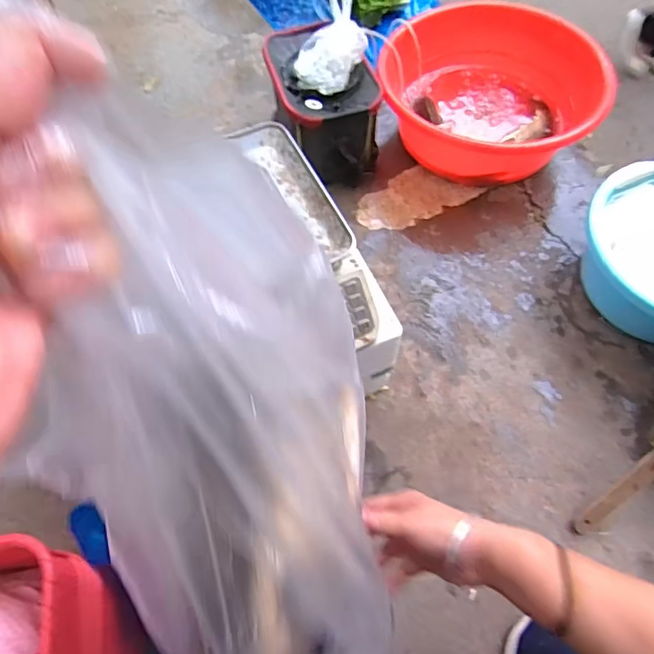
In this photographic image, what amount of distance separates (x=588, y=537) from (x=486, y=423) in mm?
225

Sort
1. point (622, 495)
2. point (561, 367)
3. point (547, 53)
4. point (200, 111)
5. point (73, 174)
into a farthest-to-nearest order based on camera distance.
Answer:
point (200, 111) → point (547, 53) → point (561, 367) → point (622, 495) → point (73, 174)

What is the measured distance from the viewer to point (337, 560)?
27.4 centimetres

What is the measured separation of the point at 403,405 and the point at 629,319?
427mm

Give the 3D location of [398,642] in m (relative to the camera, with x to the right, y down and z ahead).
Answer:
(0.104, 0.459, 0.722)

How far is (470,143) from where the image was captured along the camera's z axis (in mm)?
1030

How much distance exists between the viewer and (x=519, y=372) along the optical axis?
0.898m

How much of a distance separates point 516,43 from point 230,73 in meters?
0.717

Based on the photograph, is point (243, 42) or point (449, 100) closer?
point (449, 100)

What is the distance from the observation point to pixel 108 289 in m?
0.143

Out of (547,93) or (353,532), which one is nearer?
(353,532)

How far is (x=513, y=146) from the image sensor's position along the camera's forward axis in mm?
1041

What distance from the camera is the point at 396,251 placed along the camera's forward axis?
1031 mm

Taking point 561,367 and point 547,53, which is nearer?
point 561,367

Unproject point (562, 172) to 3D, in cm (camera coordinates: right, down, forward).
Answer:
(54.5, -35.8, 115.0)

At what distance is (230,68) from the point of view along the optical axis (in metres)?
1.312

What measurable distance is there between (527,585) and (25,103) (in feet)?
1.327

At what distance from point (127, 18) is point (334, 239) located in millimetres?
1292

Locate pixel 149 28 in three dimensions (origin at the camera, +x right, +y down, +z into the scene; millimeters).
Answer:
(-493, -829, 1371)

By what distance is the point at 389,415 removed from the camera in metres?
0.867

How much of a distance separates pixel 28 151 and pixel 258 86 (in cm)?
130.1

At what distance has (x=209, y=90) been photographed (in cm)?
128.5

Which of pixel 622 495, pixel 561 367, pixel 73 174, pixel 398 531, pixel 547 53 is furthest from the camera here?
pixel 547 53
